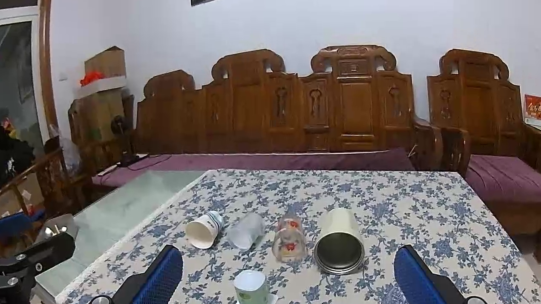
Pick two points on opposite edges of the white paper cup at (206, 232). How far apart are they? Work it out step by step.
Real span ≈ 6.6 cm
Opposite edges: (198, 217), (213, 243)
Span in the image = √((213 - 198)² + (243 - 217)²) = 30 px
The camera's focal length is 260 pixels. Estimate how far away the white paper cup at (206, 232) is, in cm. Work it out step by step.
Distance from the camera = focal length · real span / span in the image = 260 · 6.6 / 30 = 57.2 cm
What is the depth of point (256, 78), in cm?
164.2
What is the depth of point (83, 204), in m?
1.677
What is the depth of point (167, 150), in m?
1.918
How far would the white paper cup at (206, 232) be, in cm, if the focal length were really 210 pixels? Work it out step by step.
Distance from the camera = focal length · real span / span in the image = 210 · 6.6 / 30 = 46.2 cm
